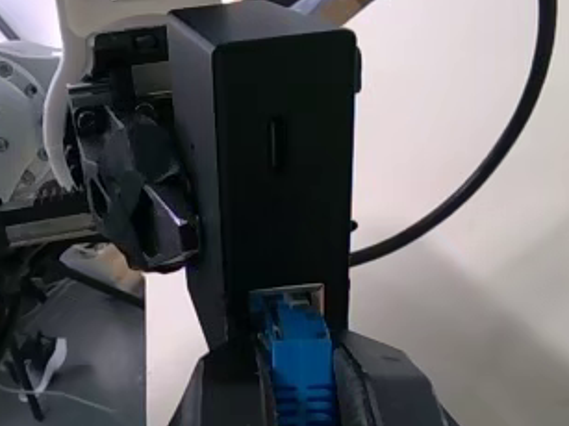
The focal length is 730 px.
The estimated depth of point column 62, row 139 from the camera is 0.187 m.
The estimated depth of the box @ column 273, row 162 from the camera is 0.095 m.
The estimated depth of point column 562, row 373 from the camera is 0.244 m.
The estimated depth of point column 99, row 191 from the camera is 0.145 m.
